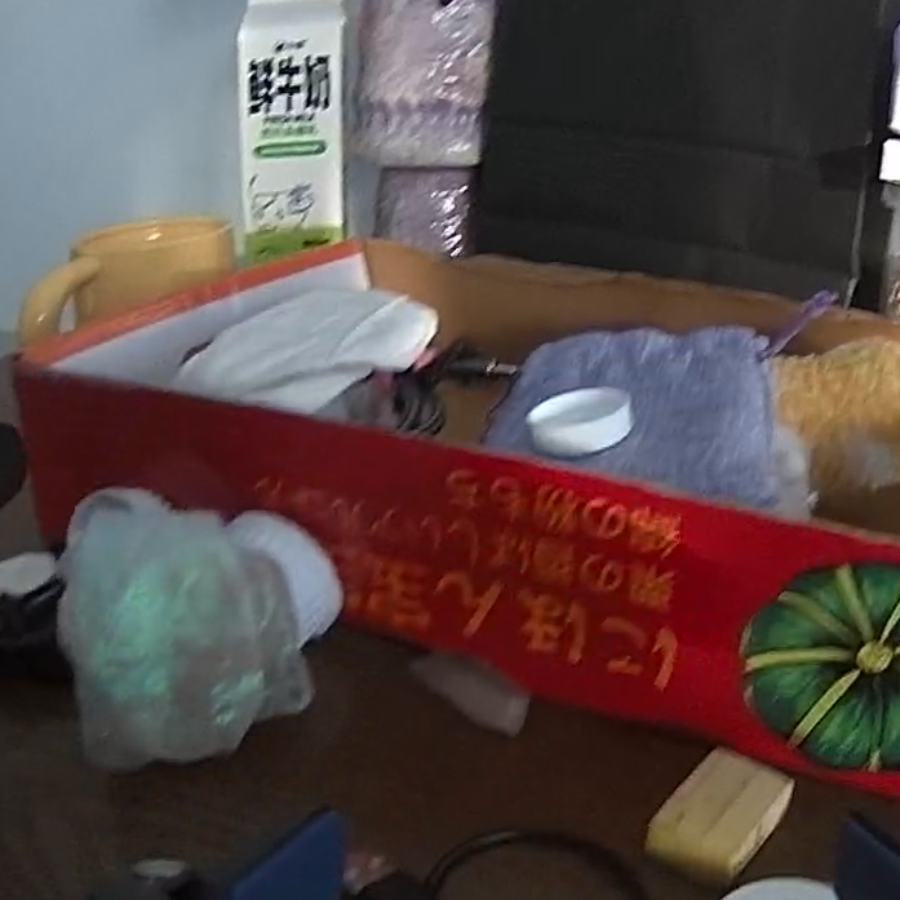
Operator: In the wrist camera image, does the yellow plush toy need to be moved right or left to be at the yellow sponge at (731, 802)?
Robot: Left
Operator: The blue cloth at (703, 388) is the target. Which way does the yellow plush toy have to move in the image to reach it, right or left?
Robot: Left
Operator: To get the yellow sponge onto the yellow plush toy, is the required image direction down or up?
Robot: Up
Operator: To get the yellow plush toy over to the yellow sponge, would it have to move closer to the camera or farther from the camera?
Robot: Closer
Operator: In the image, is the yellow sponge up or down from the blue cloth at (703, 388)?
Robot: Down
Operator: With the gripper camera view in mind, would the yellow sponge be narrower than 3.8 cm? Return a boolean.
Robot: True
